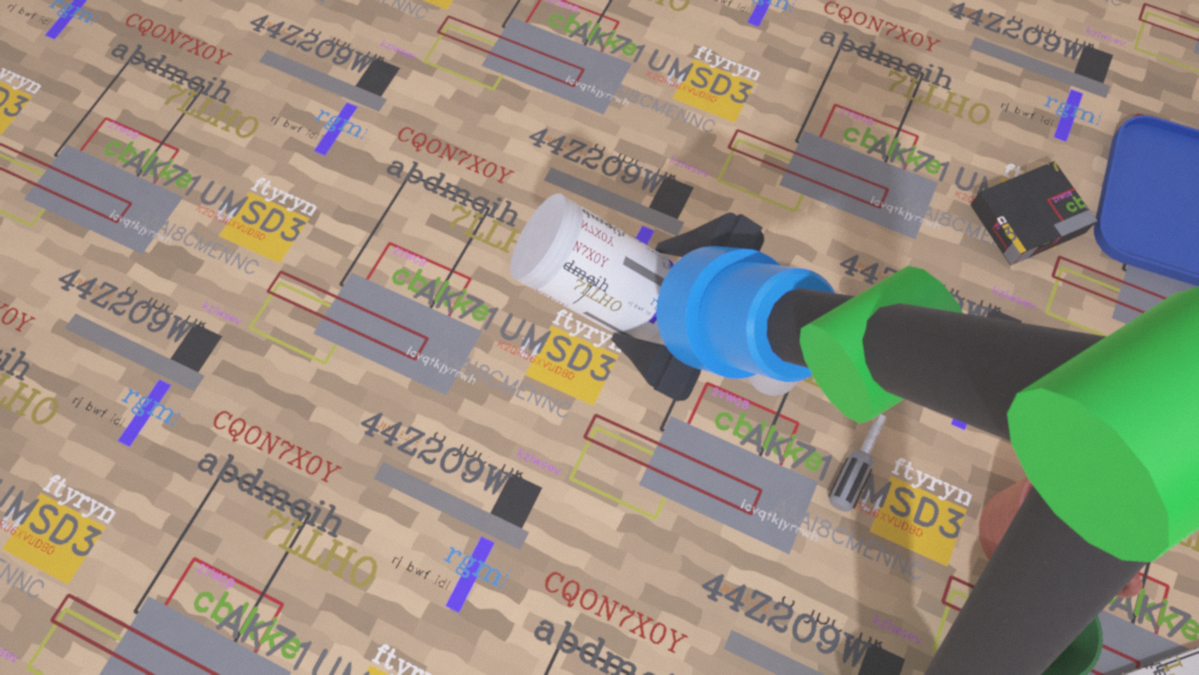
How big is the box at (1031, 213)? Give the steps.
Physical size ≈ 9.4 cm
Endpoints: (987, 232), (1078, 193)
Size in the image = sqrt((1078 - 987)^2 + (232 - 193)^2) = 99 px
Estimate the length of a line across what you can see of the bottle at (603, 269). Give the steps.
Physical size ≈ 6.5 cm
Endpoints: (579, 314), (624, 232)
Size in the image = sqrt((624 - 579)^2 + (314 - 232)^2) = 94 px
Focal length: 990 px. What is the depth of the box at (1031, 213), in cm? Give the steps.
Depth = focal length * physical size / size in the image = 990 * 9.4 / 99 = 94.0 cm
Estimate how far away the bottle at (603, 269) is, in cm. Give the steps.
Depth = focal length * physical size / size in the image = 990 * 6.5 / 94 = 68.5 cm
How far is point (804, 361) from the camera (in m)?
0.515
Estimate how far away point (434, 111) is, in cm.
102.1
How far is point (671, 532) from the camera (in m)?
0.860
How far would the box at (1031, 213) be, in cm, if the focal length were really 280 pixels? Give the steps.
Depth = focal length * physical size / size in the image = 280 * 9.4 / 99 = 26.6 cm
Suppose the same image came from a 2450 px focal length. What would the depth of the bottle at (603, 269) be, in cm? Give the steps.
Depth = focal length * physical size / size in the image = 2450 * 6.5 / 94 = 169.4 cm
